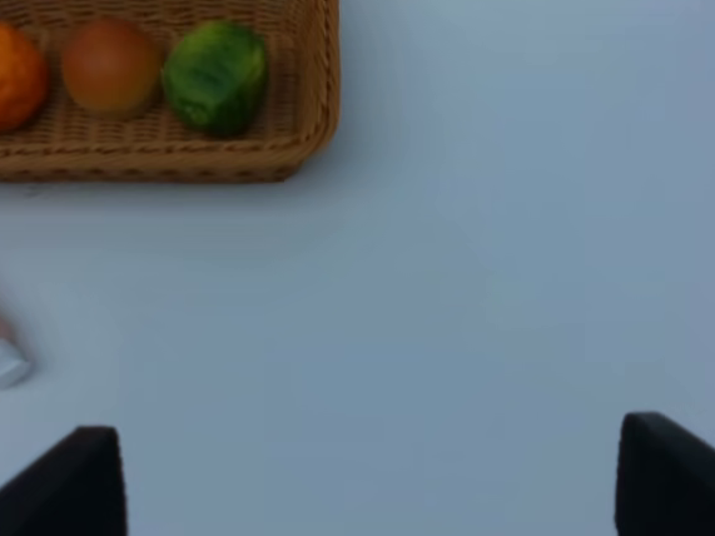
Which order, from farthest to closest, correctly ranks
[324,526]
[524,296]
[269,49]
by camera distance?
[269,49], [524,296], [324,526]

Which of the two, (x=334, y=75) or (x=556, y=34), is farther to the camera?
(x=556, y=34)

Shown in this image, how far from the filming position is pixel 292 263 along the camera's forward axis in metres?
0.481

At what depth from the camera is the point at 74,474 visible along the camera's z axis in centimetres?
10.0

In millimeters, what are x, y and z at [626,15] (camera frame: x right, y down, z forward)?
(205, -193, 587)

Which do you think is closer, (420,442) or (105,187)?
(420,442)

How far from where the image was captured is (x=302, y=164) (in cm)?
51.9

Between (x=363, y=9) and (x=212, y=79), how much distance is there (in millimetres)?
177

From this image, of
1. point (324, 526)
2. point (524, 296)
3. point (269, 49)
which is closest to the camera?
point (324, 526)

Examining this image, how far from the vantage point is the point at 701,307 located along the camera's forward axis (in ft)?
1.525

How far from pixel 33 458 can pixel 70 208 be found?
0.550 ft

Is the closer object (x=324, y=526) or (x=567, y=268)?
(x=324, y=526)

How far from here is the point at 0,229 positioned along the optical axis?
49.5 cm

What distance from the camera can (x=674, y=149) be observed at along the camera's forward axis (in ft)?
1.718

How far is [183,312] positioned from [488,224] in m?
0.203

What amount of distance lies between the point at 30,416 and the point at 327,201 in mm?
224

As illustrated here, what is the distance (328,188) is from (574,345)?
18.7 cm

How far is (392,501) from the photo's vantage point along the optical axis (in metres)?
0.408

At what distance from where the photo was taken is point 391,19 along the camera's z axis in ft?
1.926

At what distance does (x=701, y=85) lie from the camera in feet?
1.812

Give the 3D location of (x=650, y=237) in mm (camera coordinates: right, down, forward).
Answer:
(187, -20, 489)

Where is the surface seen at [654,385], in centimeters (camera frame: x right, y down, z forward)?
(17.0, 6.7, 44.0)

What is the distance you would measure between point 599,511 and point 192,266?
0.277m
